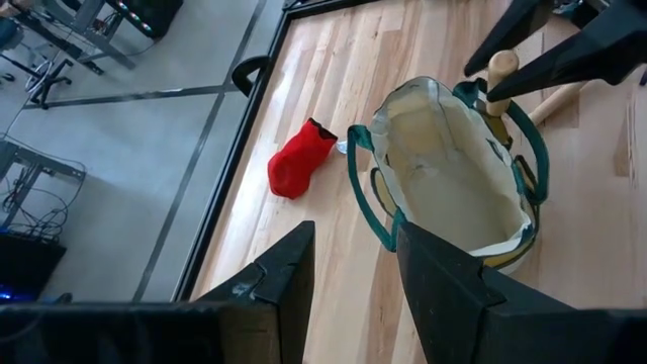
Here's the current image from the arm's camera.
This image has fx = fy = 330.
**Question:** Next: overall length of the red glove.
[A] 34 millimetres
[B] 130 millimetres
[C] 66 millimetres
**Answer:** B

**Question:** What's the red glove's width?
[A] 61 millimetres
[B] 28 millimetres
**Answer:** A

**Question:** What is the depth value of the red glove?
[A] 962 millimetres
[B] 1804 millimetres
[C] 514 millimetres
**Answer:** C

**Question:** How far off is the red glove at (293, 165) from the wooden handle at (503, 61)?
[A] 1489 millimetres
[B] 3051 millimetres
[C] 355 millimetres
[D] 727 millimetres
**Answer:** C

